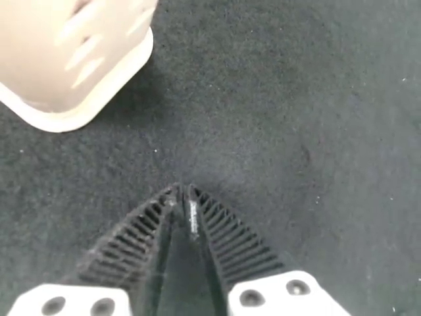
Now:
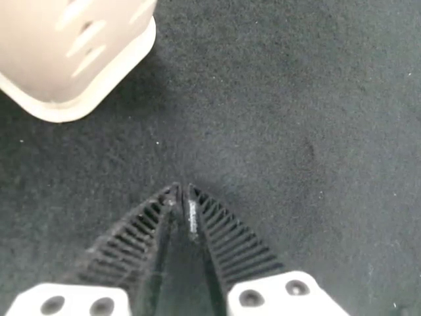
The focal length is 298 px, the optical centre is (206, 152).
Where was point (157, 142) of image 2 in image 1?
[155, 150]
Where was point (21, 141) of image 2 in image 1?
[21, 151]
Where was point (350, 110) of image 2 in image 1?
[345, 116]
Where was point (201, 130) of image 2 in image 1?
[199, 137]
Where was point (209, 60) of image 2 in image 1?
[205, 68]
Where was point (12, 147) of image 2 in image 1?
[12, 157]
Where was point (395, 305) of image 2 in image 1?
[394, 309]
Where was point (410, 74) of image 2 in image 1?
[404, 79]
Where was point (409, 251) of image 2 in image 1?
[407, 254]
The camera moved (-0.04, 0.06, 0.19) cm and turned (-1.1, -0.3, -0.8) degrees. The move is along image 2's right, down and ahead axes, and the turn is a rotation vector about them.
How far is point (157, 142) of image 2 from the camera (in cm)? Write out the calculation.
Match in image 1: (155, 150)
Lens distortion: small
Corrected for the turn = (155, 150) rotated by (1.1, 0.3, 0.8) degrees = (157, 144)
Parallax in y = 144 − 142 = 2 px, too small to triangulate
Depth by eye ≈ 14.2 cm
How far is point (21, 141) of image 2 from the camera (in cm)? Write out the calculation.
Match in image 1: (21, 151)
Lens distortion: small
Corrected for the turn = (21, 151) rotated by (1.1, 0.3, 0.8) degrees = (23, 143)
Parallax in x = 23 − 21 = 2 px, too small to triangulate
Depth by eye ≈ 12.4 cm
